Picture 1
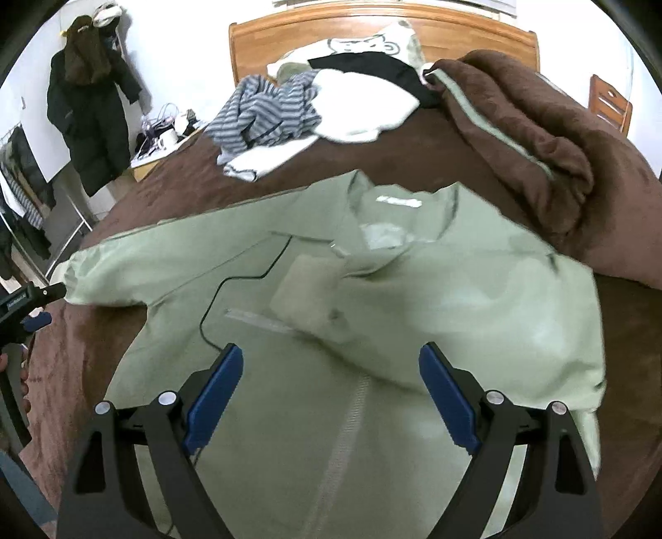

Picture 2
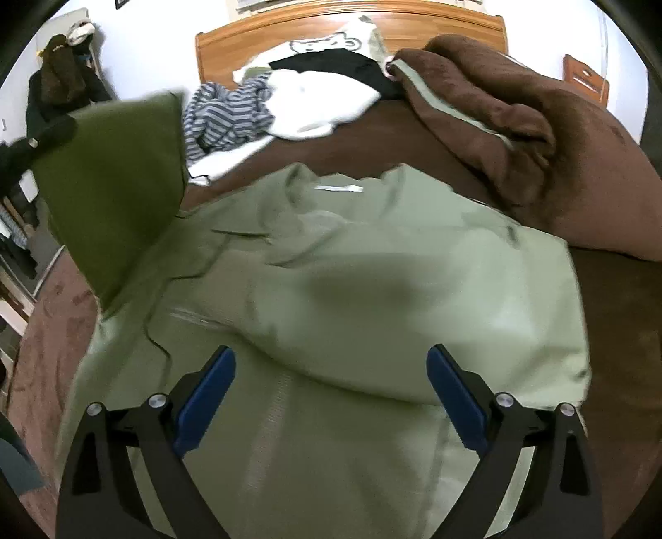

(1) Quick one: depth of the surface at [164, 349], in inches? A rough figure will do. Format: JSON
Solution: {"result_in": 8}
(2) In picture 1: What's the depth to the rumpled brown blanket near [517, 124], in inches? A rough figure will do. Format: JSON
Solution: {"result_in": 13}
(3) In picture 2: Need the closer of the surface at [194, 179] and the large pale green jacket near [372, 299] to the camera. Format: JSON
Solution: {"result": "large pale green jacket near [372, 299]"}
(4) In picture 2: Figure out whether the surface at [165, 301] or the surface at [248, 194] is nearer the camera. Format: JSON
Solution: {"result": "surface at [165, 301]"}
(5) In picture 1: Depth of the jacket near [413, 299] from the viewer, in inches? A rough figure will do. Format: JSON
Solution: {"result_in": 9}
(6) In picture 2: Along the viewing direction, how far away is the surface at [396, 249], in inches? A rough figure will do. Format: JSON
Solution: {"result_in": 9}
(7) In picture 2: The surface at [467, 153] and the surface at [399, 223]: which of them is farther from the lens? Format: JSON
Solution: {"result": "surface at [467, 153]"}
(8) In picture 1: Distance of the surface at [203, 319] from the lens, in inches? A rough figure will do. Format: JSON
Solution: {"result_in": 10}
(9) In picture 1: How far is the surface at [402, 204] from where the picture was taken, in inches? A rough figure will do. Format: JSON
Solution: {"result_in": 13}
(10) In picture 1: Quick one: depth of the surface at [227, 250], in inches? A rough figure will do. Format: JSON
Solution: {"result_in": 13}
